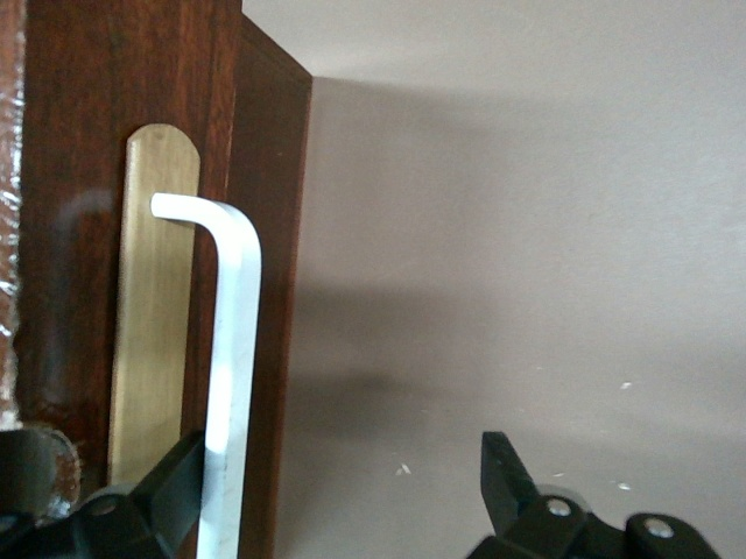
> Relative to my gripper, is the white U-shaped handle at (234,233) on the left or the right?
Looks like left.
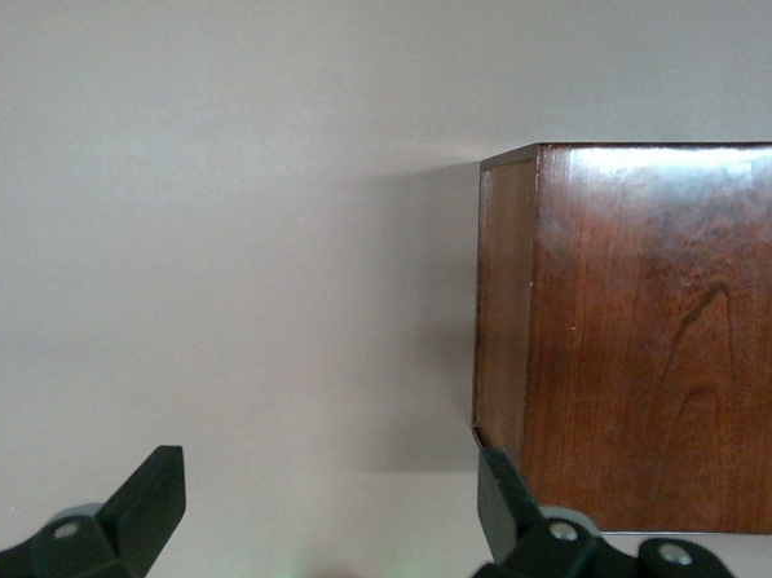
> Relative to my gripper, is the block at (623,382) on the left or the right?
Looks like right.
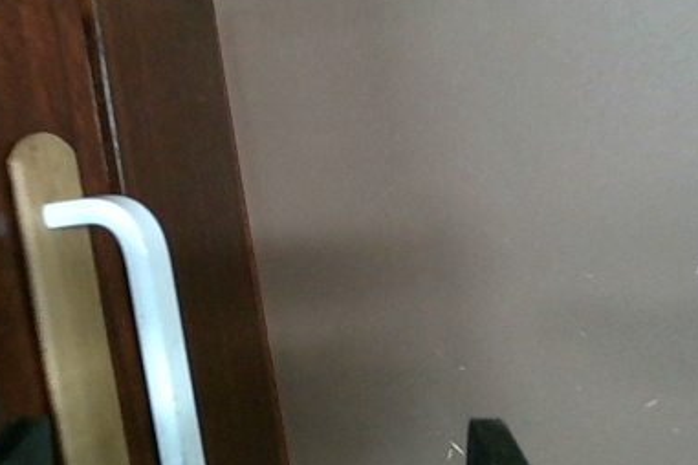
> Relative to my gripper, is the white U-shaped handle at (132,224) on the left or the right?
Looks like left.
